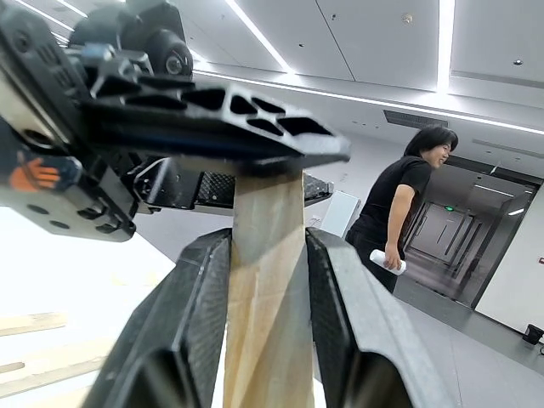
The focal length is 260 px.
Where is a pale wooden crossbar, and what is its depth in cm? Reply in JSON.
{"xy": [265, 332], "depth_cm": 8.8}
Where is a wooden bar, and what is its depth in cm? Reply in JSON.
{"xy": [265, 281], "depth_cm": 9.2}
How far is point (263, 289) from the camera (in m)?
0.091
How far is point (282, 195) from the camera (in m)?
0.097
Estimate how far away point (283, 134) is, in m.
0.089
